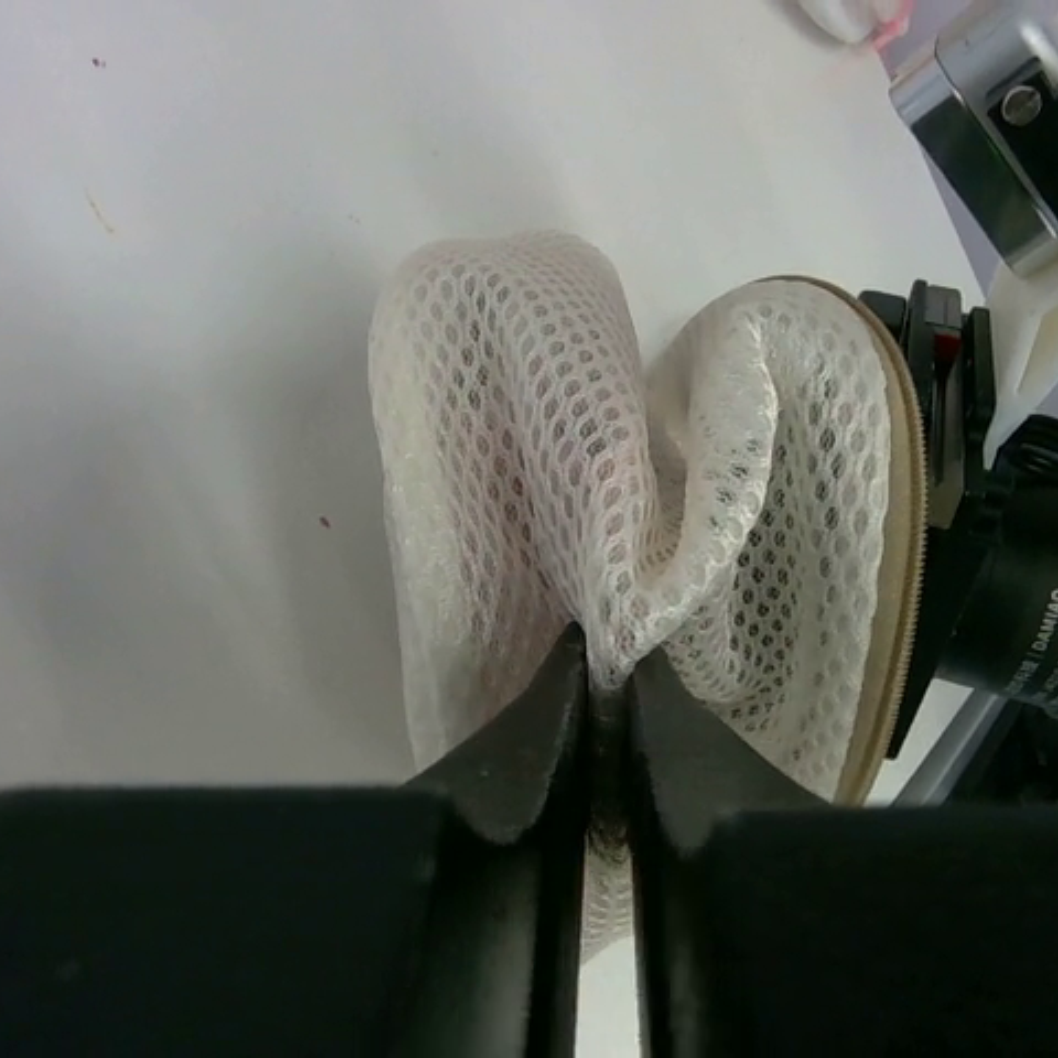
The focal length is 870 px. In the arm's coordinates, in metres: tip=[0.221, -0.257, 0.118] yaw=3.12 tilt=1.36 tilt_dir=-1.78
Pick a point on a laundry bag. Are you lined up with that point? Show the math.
Laundry bag: pixel (556, 441)
Spot straight below the gripper: (602, 640)
Gap right in the picture ≈ -0.020 m
Gap up in the picture ≈ 0.028 m
Picture right, in the arm's axes = (cos(yaw), sin(yaw)) = (cos(3.12), sin(3.12)) = (-1.000, 0.022)
Picture up, in the arm's axes = (-sin(yaw), cos(yaw)) = (-0.022, -1.000)
Move = gap right * picture right + gap up * picture up = -0.020 * (-1.000, 0.022) + 0.028 * (-0.022, -1.000) = (0.019, -0.028) m
Goal = tip + move = (0.221, -0.257) + (0.019, -0.028) = (0.240, -0.285) m
Length of the move = sqrt(0.019^2 + (-0.028)^2) = 0.034 m
Lined up (within 0.02 m)? 0.034 >= 0.02, so no
